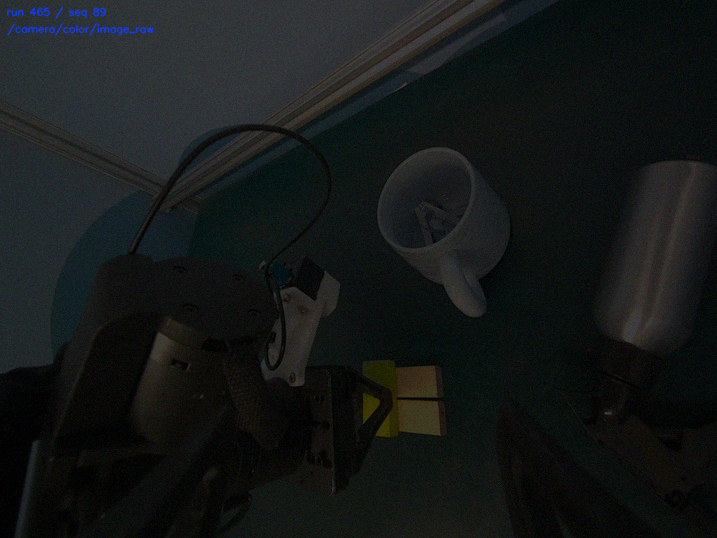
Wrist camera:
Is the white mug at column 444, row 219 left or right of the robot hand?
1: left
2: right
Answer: 2
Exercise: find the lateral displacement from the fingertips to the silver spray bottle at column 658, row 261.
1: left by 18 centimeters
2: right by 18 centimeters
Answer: 2
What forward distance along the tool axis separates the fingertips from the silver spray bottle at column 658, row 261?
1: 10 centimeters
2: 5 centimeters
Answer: 1
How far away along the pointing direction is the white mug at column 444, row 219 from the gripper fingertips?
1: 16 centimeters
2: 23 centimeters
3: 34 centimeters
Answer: 2
